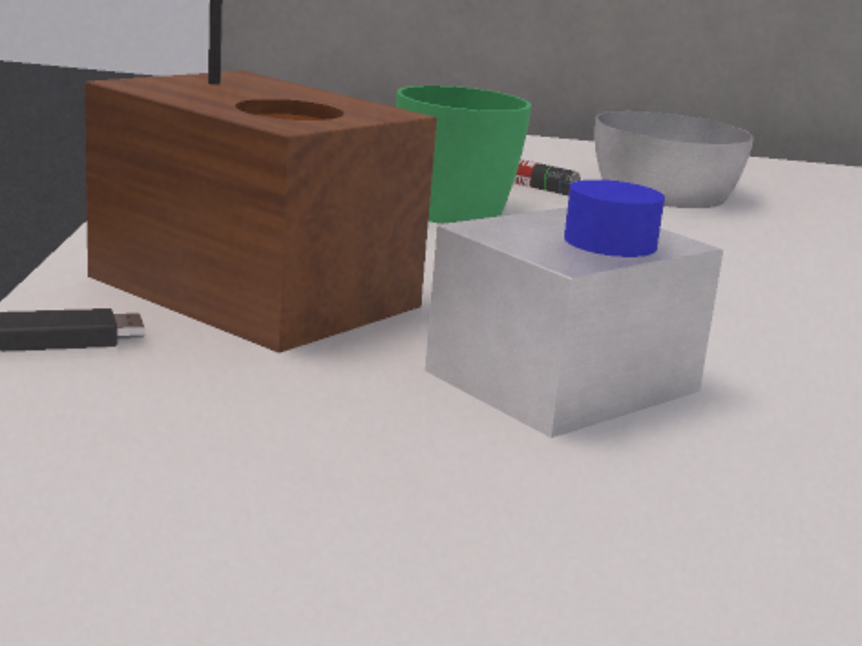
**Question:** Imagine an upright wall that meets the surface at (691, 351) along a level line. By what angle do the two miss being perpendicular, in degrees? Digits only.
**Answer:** 90

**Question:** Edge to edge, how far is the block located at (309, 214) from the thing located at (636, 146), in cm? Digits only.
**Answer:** 22.8

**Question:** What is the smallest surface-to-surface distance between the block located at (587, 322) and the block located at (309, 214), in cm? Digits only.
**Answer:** 4.3

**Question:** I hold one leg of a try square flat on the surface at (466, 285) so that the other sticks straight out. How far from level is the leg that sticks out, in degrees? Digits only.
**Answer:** 0

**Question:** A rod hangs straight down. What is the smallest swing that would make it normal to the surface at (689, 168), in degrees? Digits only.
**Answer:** 79

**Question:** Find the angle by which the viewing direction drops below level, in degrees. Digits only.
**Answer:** 20

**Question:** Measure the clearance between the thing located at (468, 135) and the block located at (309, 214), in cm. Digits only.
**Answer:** 9.2

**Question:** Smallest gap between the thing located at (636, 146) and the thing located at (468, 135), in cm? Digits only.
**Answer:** 7.6

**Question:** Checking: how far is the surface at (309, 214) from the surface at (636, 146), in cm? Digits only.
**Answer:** 29.6

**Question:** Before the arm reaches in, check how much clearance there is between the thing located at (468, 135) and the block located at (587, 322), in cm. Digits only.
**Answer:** 14.0

